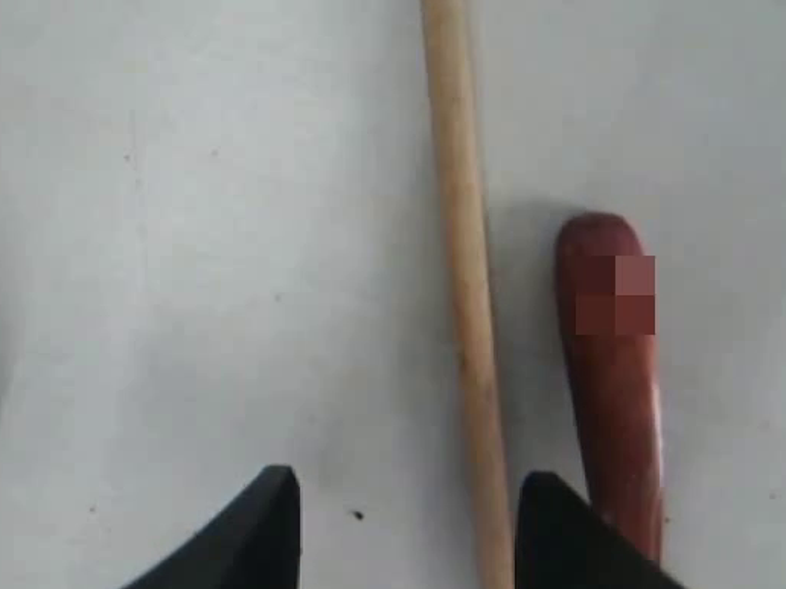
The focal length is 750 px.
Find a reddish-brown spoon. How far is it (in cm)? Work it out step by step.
Pixel: (613, 382)
Opposite edges: (570, 389), (658, 386)
Apparent size = √((658 − 570)² + (389 − 386)²) = 88 px
True size ≈ 1.6 cm
Depth = focal length × true size ÷ apparent size = 750 × 1.6 ÷ 88 = 13.6 cm
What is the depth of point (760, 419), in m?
0.139
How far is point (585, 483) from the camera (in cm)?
14.2
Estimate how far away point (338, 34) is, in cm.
12.3
